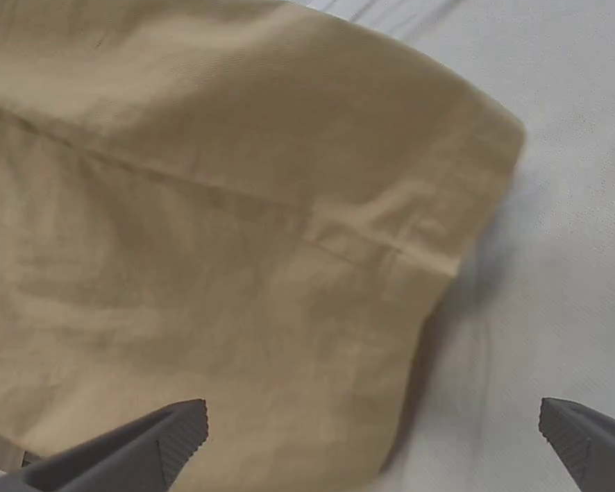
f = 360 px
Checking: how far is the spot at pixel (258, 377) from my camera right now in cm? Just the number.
14.5
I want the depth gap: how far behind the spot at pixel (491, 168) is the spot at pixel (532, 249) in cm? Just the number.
3.3
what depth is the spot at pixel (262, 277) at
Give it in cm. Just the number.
13.8
